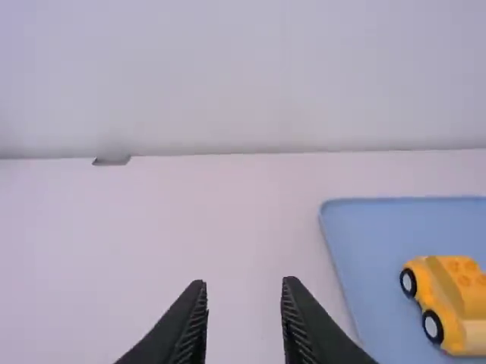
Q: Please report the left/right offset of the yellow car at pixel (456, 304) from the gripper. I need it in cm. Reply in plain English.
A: 18.5cm to the right to line up with the yellow car at pixel (456, 304).
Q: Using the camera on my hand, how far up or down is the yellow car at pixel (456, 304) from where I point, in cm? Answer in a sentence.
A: Shift 13.5cm down to line up.
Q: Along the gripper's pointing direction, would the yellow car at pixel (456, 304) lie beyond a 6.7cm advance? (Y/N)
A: Y
